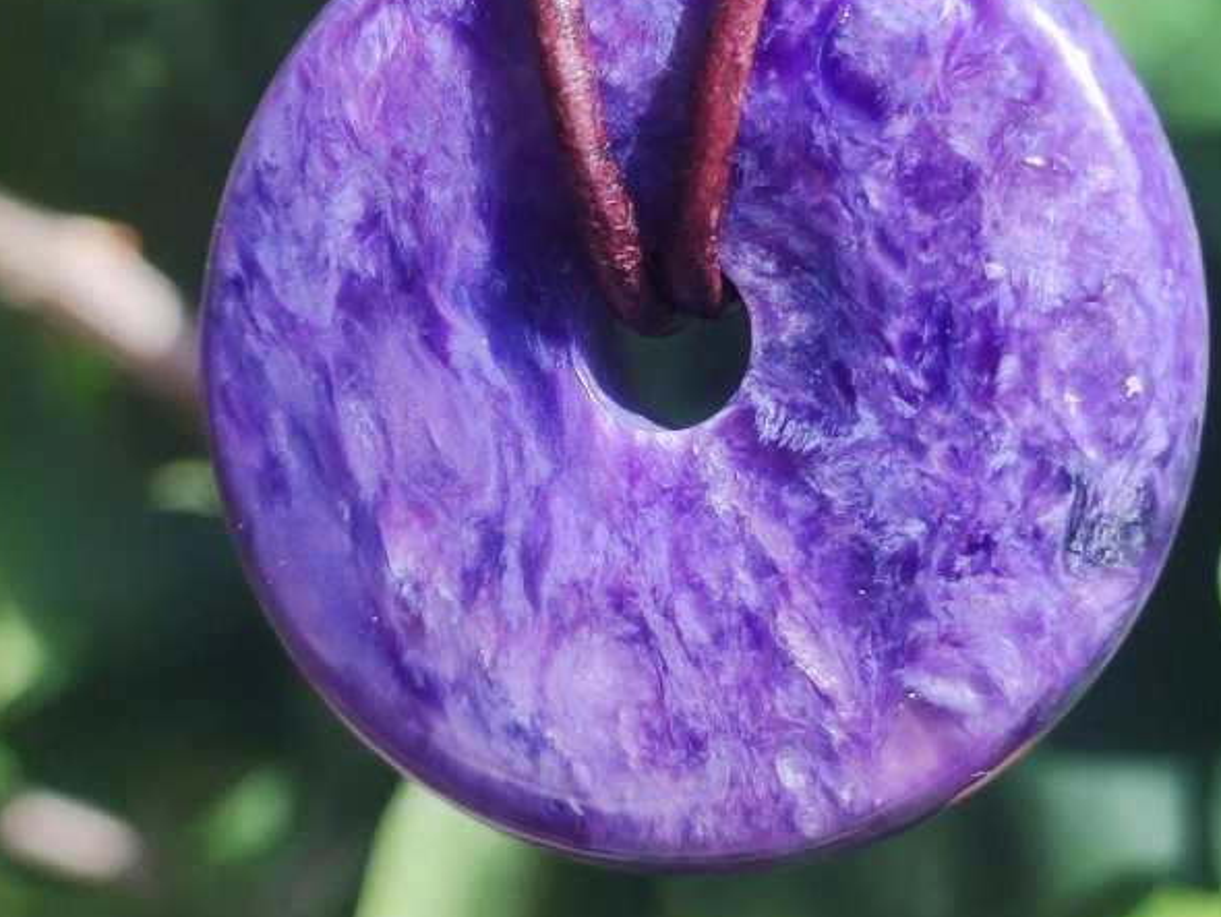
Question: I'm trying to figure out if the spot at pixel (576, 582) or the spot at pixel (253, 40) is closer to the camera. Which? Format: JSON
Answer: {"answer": "spot at pixel (576, 582)"}

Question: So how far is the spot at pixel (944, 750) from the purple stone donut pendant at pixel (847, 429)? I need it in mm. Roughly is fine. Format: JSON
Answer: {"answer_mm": 13}

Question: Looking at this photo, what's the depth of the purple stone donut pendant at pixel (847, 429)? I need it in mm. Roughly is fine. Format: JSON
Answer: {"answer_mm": 128}

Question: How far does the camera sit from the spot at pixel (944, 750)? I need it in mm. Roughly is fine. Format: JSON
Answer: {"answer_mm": 127}

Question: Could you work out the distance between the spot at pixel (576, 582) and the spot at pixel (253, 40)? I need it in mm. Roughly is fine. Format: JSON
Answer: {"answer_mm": 68}

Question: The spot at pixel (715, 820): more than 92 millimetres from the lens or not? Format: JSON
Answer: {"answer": true}

